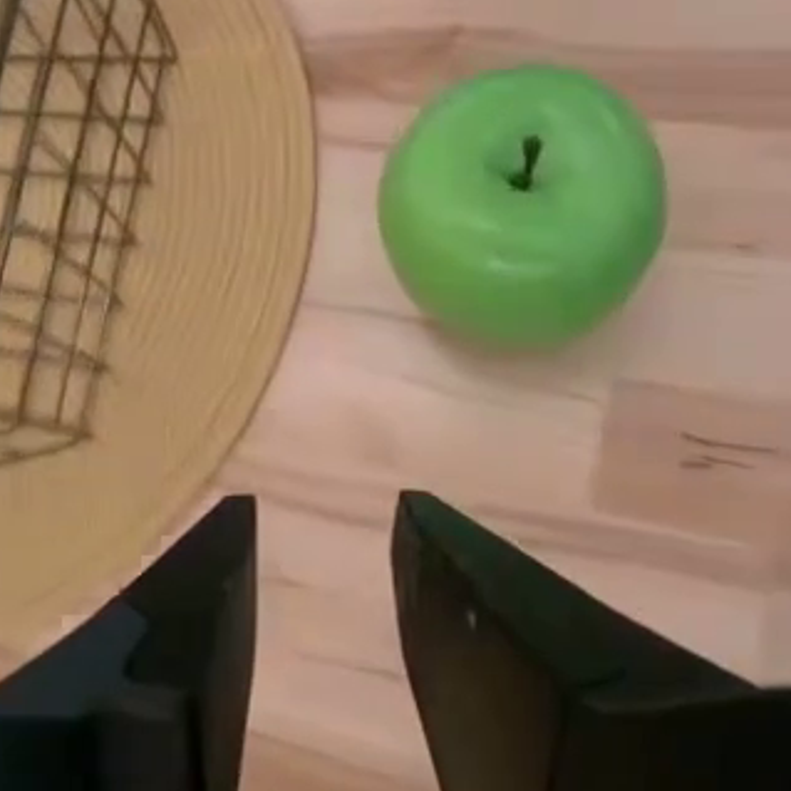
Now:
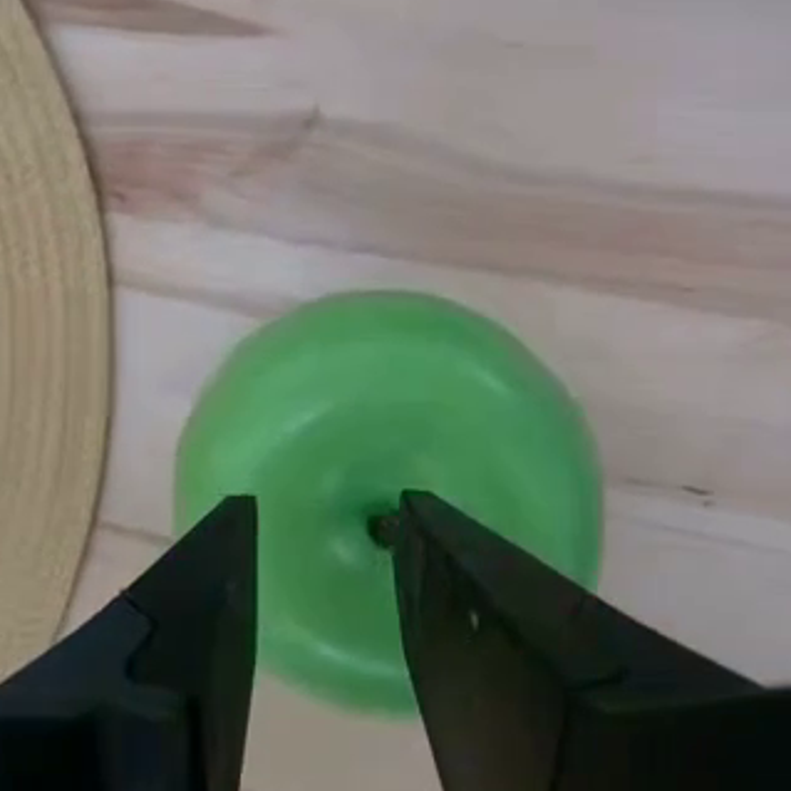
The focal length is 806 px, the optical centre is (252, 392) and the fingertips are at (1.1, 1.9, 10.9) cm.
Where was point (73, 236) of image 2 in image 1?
[292, 109]
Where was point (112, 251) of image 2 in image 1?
[317, 120]
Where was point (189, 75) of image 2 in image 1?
[373, 9]
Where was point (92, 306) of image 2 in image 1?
[304, 151]
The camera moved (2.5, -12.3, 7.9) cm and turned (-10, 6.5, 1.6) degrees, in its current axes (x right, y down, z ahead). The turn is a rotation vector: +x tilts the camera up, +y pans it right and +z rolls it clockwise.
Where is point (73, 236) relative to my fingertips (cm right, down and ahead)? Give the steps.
Same point in image 1: (292, 109)
Lens distortion: small
With the camera's turn undone = (292, 109) rotated by (10, -6.5, -1.6) degrees = (189, -62)
Disparity in y = -62 - 236 = -298 px
Pixels from centre = -62 - 392 = -454 px
Depth = (focal length * move down - pixels from centre * move ahead) / disparity = (806 * (-12.3) - (-454) * 7.9) / (-298) = (-9913.8 - (-3586.6)) / (-298) = -6327.2 / (-298) = 21.2 cm
Right of the camera = (x - centre x) * depth / focal length = (73 - 252) * 21.2 / 806 = -4.7 cm
Down from the camera = (y - centre y) * depth / focal length = (236 - 392) * 21.2 / 806 = -4.1 cm
Offset = (right, down, depth) - fingertips = (-4.7, -4.1, 21.2) - (1.1, 1.9, 10.9) = (-5.8, -6.0, 10.3) cm
Would closing now pinch that exact spot? no
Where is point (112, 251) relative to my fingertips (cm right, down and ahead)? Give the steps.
Same point in image 1: (317, 120)
Lens distortion: small
With the camera's turn undone = (317, 120) rotated by (10, -6.5, -1.6) degrees = (216, -48)
Disparity in y = -48 - 251 = -299 px
Pixels from centre = -48 - 392 = -440 px
Depth = (focal length * move down - pixels from centre * move ahead) / disparity = (806 * (-12.3) - (-440) * 7.9) / (-299) = (-9913.8 - (-3476)) / (-299) = -6437.8 / (-299) = 21.5 cm
Right of the camera = (x - centre x) * depth / focal length = (112 - 252) * 21.5 / 806 = -3.7 cm
Down from the camera = (y - centre y) * depth / focal length = (251 - 392) * 21.5 / 806 = -3.8 cm
Offset = (right, down, depth) - fingertips = (-3.7, -3.8, 21.5) - (1.1, 1.9, 10.9) = (-4.8, -5.7, 10.6) cm
Would closing now pinch that exact spot? no
